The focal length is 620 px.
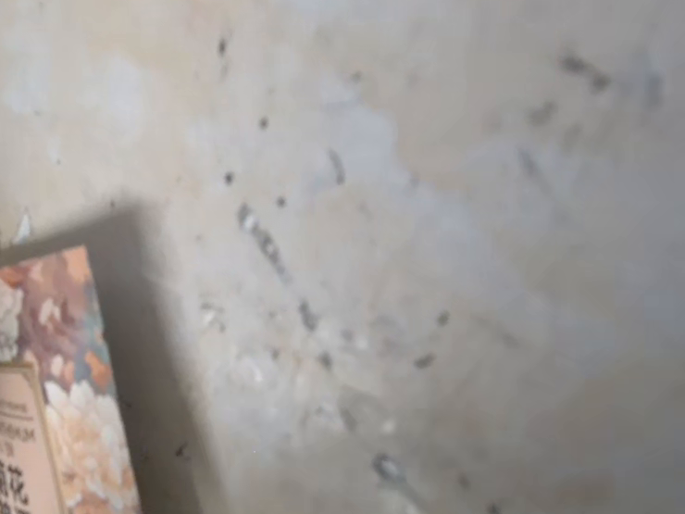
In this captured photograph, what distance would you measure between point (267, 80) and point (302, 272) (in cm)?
2.1

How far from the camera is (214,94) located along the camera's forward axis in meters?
0.077

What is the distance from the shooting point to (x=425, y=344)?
72 millimetres

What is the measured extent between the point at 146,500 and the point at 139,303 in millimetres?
32

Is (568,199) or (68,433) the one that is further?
(68,433)

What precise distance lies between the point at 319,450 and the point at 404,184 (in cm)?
3.2

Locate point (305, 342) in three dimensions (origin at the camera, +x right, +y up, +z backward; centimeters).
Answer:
(-0.5, -1.0, -7.8)

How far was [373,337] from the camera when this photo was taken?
74 millimetres

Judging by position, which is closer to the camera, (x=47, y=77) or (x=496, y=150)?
(x=496, y=150)

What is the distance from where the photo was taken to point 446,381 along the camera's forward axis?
71 millimetres

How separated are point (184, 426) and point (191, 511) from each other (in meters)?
0.014

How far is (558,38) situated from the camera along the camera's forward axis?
0.062 meters

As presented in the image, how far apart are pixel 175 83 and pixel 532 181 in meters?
0.042

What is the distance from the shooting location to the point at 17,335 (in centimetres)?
9.5

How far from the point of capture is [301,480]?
8.1 centimetres

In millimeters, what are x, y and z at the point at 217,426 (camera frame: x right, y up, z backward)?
(-18, -22, -86)

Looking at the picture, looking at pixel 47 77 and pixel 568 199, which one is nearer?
pixel 568 199

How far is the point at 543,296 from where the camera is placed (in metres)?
0.066

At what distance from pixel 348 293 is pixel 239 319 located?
1.6 cm

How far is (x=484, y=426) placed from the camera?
70 millimetres

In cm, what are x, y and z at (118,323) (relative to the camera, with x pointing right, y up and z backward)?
(-3.4, -1.0, -9.1)
